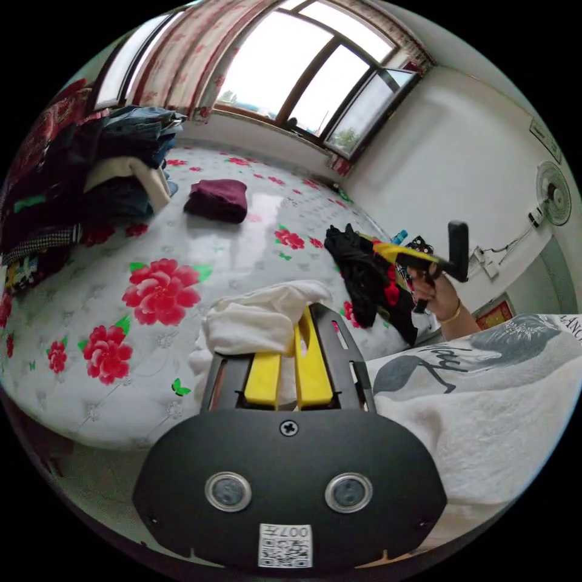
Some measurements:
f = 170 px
The camera's distance to the surface at [356, 271] comes out to 0.87 m.
The camera's distance to the surface at [376, 181] comes out to 1.83 m.
The camera's distance to the surface at [233, 273] comes out to 0.58 m.
